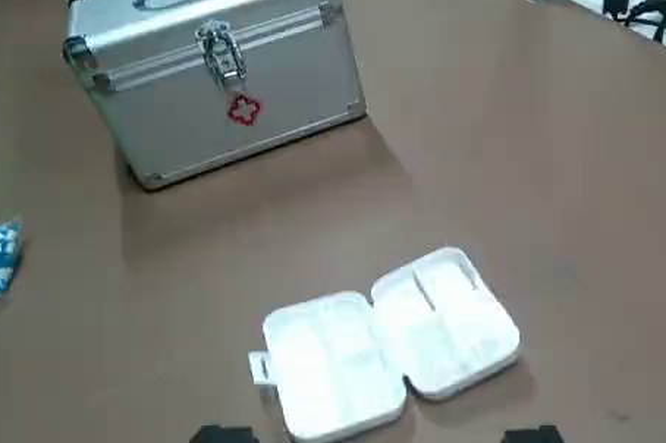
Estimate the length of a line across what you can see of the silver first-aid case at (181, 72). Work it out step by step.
Physical span ≈ 24.1 cm
Edges: (92, 100), (345, 22)
Apparent span = √((345 - 92)² + (100 - 22)²) = 265 px
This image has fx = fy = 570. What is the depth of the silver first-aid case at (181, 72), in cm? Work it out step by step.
Depth = focal length · physical span / apparent span = 570 · 24.1 / 265 = 51.8 cm
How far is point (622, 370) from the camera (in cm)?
35.4
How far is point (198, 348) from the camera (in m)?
0.421
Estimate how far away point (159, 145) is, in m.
0.551
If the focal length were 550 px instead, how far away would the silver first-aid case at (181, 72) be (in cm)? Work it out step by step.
Depth = focal length · physical span / apparent span = 550 · 24.1 / 265 = 50.0 cm
